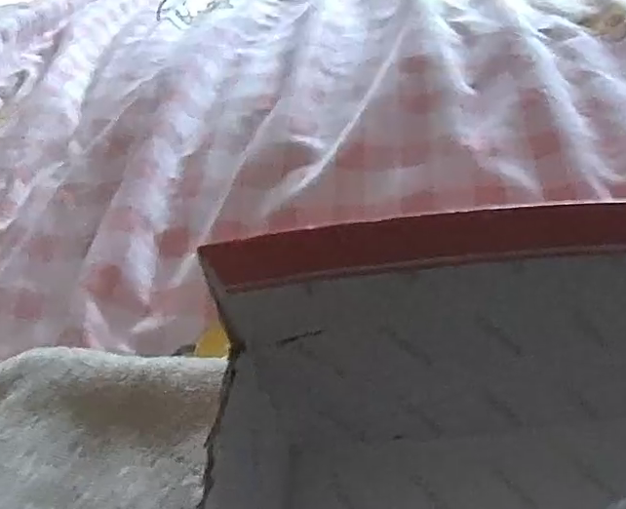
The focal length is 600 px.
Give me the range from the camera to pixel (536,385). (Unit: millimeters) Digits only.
173
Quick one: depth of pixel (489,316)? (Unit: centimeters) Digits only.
15.5
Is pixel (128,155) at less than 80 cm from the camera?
Yes.
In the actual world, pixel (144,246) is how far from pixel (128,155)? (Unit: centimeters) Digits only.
7.7
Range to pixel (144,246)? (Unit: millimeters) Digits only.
311
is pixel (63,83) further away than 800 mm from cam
No.
